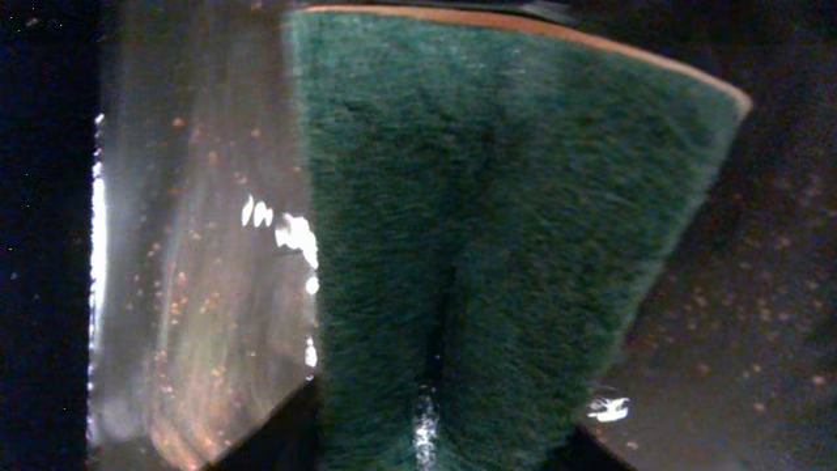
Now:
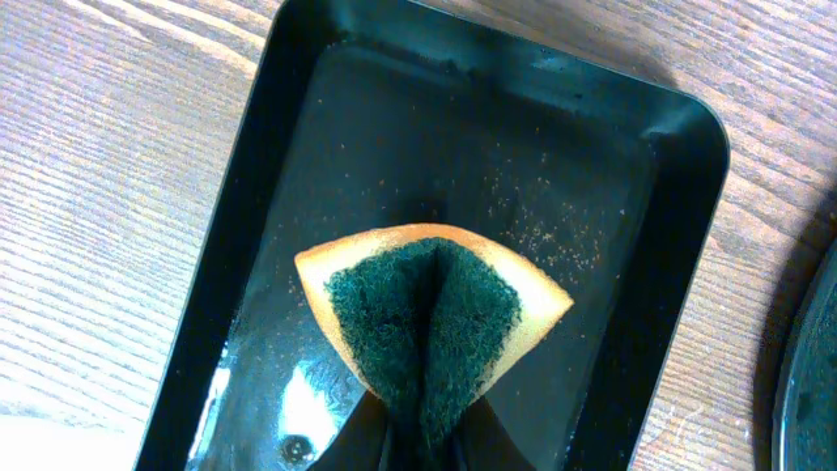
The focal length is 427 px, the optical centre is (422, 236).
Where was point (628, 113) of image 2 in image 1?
out of view
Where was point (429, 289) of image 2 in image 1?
moved
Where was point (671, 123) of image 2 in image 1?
out of view
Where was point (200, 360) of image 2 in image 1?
[25, 354]
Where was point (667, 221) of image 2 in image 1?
out of view
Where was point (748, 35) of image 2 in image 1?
out of view
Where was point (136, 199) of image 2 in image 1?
out of view
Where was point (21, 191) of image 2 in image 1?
out of view
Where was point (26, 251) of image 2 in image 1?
out of view
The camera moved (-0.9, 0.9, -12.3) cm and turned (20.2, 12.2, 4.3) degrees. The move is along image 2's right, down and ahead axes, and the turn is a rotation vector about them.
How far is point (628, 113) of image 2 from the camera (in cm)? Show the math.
Same point in image 1: out of view, so can't triangulate
Depth by eye ≈ 19.2 cm
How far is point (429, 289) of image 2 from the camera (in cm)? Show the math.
Same point in image 1: it moved, so can't triangulate
Depth by eye ≈ 7.7 cm
